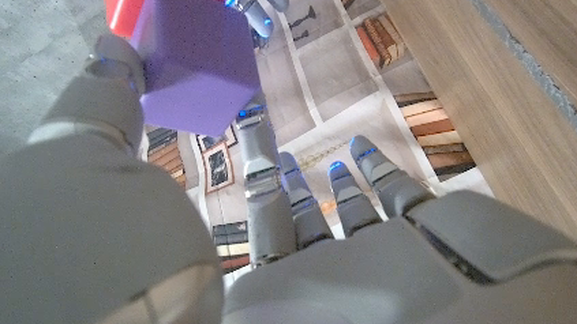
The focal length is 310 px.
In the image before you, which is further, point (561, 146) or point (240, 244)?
point (240, 244)

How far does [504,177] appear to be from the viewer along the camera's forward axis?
0.40 metres

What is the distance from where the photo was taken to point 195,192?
2.328 feet

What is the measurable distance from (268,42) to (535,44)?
0.65m

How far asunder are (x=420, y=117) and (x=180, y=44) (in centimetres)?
53.0

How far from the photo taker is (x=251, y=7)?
0.23 meters

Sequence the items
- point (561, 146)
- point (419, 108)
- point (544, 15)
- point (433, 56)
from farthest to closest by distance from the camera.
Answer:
point (419, 108)
point (433, 56)
point (561, 146)
point (544, 15)

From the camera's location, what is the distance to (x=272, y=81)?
29.45 inches

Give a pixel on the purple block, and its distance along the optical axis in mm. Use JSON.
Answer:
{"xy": [197, 56], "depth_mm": 122}

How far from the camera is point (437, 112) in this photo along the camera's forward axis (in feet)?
1.80

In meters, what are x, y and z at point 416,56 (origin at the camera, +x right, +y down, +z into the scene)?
(0.249, -0.187, 0.577)

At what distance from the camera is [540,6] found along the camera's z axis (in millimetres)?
224

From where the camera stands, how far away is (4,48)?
0.84 metres

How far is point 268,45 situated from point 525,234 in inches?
31.85

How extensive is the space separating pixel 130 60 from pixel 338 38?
67.8 cm

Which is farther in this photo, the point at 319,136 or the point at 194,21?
the point at 319,136

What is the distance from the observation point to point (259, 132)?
0.15 m

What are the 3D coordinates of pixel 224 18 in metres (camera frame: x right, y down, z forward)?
(-0.028, -0.059, 0.140)
